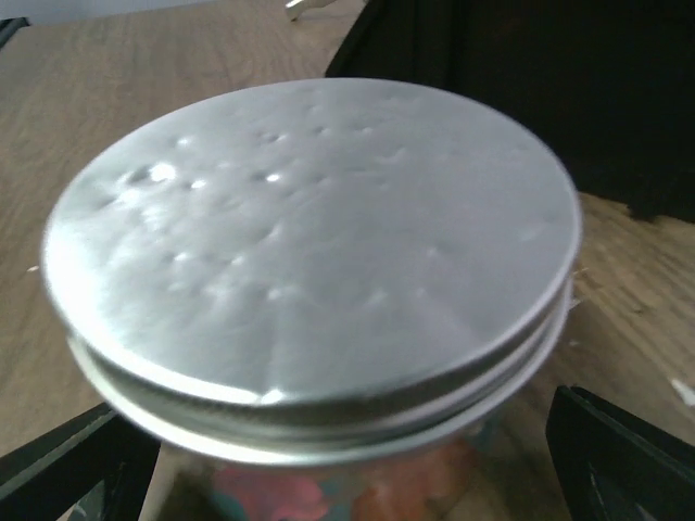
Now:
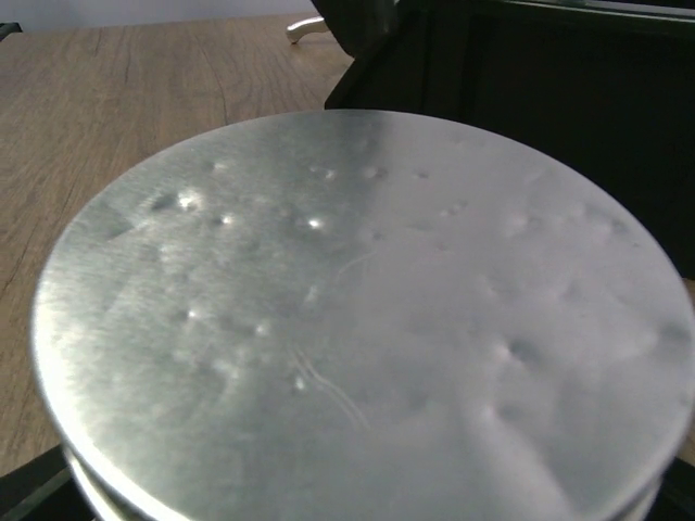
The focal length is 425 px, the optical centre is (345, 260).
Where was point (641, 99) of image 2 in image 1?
[612, 48]
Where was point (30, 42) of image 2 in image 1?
[40, 35]
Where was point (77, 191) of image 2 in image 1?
hidden
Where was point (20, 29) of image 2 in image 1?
[27, 23]
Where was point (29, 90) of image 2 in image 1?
[46, 81]
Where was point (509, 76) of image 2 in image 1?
[492, 35]
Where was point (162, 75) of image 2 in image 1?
[168, 59]
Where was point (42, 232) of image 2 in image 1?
hidden
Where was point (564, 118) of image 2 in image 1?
[544, 72]
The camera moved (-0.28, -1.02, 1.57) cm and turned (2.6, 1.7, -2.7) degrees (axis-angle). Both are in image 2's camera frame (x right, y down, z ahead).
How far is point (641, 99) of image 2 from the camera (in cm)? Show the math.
Match in image 1: (612, 48)
Lens distortion: small
With the camera's turn undone = (612, 48) rotated by (-2.6, -1.7, 2.7) degrees = (598, 87)
Disparity in x = 598 - 641 = -43 px
Pixels from centre = 598 - 345 = 253 px
Depth = (focal length · move right - pixels from centre · move ahead) / disparity = (425 · (-0.28) - 253 · 1.57) / (-43) = (-119 - 397.21) / (-43) = -516.21 / (-43) = 12.0 cm
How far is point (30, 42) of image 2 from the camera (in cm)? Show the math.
Match in image 1: (40, 35)
Lens distortion: small
With the camera's turn undone = (40, 35) rotated by (-2.6, -1.7, 2.7) degrees = (39, 40)
Disparity in x = 39 - 30 = 9 px, too small to triangulate
Depth by eye ≈ 39.5 cm
